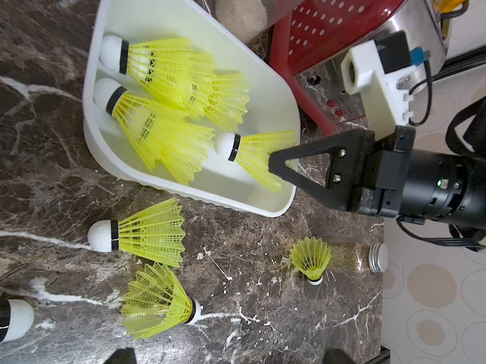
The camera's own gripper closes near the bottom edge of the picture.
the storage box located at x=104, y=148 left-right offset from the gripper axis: Left by 0.09 meters
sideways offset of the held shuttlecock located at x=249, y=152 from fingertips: Right by 0.02 meters
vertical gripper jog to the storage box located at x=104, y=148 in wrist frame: Up by 0.05 meters
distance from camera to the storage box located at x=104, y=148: 0.18 meters
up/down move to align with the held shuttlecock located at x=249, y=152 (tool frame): Up by 0.03 meters
